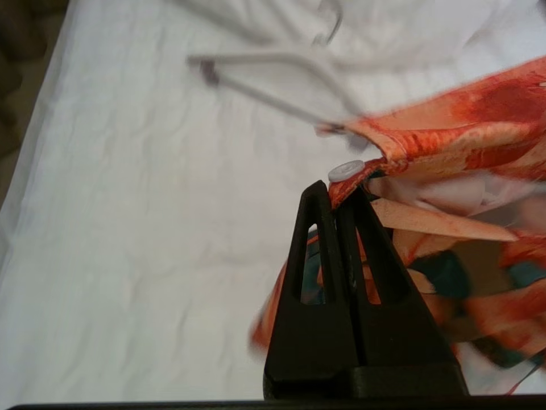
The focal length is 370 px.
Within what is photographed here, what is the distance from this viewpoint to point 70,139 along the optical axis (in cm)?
66.5

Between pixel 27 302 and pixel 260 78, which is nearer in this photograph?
pixel 27 302

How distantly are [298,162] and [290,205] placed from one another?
0.093m

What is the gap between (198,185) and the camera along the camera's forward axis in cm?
63.3

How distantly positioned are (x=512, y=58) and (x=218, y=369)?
0.888 meters

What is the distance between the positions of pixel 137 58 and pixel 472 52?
738 mm

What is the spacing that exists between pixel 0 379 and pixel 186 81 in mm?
560

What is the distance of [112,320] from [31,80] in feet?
4.734

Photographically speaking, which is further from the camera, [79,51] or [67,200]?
[79,51]

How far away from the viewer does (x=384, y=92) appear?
753 mm

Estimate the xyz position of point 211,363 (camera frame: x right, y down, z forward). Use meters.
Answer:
(-0.080, 0.210, 0.490)

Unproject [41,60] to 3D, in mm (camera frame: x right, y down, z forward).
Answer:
(-956, -601, 1601)

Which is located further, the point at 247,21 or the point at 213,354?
the point at 247,21

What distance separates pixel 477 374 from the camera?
47.4cm

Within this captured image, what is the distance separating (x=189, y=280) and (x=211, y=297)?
42mm

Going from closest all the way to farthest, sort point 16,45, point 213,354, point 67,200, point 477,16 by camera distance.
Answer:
1. point 213,354
2. point 67,200
3. point 477,16
4. point 16,45

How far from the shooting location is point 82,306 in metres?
0.524

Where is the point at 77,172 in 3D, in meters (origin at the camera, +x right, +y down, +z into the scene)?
(-0.323, -0.054, 0.634)

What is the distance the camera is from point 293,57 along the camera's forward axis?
732mm

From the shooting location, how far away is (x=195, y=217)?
0.603 m

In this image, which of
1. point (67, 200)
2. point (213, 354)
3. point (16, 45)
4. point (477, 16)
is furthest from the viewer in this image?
point (16, 45)

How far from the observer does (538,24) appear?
0.886 m

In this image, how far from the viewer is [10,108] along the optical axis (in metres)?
1.436
